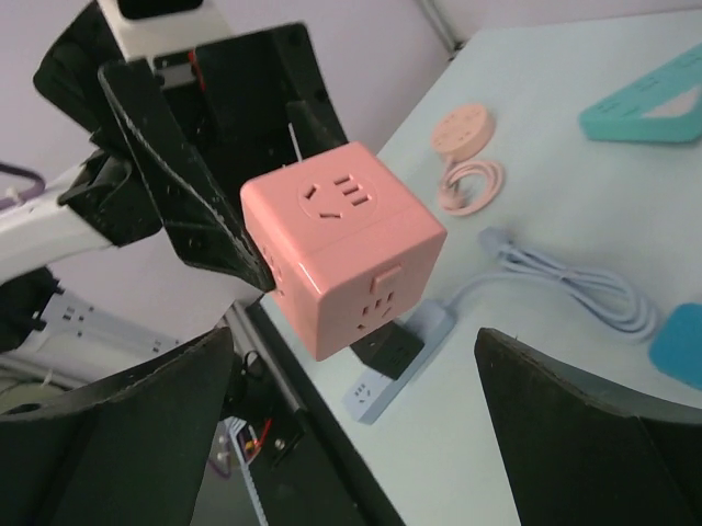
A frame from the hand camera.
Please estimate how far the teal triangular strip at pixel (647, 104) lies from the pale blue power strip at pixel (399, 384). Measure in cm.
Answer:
41.4 cm
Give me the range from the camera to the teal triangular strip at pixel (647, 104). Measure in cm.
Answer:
45.2 cm
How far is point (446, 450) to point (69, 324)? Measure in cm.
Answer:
43.5 cm
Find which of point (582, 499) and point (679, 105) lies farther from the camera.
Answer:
point (679, 105)
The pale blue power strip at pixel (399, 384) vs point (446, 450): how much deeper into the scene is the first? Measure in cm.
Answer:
7.3 cm
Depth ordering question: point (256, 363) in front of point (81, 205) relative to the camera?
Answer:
nope
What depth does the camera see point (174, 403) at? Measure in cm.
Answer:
9.1 cm
